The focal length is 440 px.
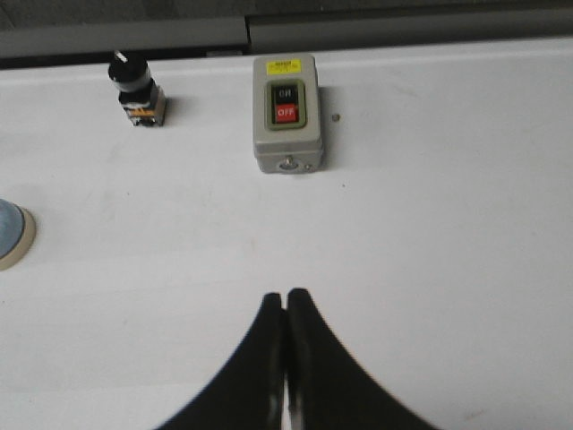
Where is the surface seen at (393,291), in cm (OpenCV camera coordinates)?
(8.6, 6.8, 34.6)

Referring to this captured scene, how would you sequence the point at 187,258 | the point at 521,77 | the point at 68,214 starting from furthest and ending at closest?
the point at 521,77, the point at 68,214, the point at 187,258

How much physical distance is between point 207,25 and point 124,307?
0.286 meters

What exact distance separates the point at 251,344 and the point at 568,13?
0.511m

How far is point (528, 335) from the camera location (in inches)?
12.80

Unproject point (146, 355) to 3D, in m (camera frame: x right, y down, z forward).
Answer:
(-0.103, 0.113, 0.332)

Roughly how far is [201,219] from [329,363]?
0.316 m

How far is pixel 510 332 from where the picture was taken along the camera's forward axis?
1.071 ft

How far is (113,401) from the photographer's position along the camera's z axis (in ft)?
1.046

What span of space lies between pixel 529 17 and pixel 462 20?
0.067 meters

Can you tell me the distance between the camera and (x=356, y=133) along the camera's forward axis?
41.8 cm

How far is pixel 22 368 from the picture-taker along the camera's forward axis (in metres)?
0.332

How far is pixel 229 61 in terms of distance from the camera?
0.471 meters

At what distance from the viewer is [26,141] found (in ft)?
1.419

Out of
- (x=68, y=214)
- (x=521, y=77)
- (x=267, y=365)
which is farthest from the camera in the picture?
(x=521, y=77)

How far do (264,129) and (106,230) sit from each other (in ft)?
0.534

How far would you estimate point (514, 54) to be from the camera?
0.455m

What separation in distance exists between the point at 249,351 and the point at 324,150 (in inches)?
13.41

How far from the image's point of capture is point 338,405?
0.215 ft

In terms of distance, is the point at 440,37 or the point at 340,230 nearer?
the point at 340,230

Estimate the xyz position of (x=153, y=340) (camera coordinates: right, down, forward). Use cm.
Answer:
(-9.9, 10.3, 33.7)

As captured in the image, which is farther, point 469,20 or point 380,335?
point 469,20

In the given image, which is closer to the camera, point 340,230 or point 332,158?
point 340,230
